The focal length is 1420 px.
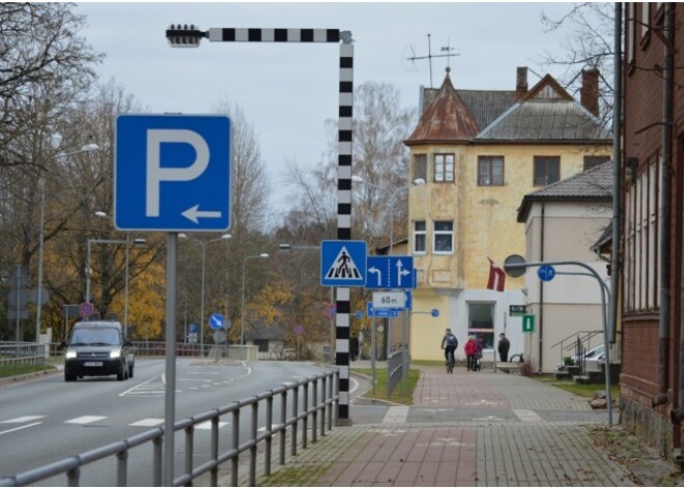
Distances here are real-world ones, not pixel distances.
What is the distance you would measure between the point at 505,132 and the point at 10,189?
1385 inches

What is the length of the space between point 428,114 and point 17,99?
4054cm

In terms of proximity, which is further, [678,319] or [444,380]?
[444,380]

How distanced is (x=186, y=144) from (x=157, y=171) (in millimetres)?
210

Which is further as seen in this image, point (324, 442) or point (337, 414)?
point (337, 414)

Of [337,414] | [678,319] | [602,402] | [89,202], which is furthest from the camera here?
[89,202]

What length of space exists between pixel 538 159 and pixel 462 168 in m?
3.93

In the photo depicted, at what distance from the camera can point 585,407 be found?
3092cm

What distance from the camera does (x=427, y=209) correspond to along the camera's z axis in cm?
7312

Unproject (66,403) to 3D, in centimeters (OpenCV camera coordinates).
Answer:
(-553, 321, 2861)

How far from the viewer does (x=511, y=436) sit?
62.7 ft

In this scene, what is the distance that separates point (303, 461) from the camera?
49.4 feet

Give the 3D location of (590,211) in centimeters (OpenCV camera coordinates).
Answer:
(948, -123, 5441)

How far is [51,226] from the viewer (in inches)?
2689

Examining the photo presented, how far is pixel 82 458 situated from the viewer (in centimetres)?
643

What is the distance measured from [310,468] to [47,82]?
24112 mm

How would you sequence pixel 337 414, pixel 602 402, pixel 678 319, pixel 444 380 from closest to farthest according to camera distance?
pixel 678 319 → pixel 337 414 → pixel 602 402 → pixel 444 380

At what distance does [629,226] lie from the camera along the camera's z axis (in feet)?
71.4

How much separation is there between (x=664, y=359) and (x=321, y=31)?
23.2 ft

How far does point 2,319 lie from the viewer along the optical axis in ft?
247

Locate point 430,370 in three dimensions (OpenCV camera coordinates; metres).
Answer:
(3.60, 5.14, 57.88)

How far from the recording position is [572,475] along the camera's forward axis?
45.0ft

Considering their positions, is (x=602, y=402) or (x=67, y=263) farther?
(x=67, y=263)
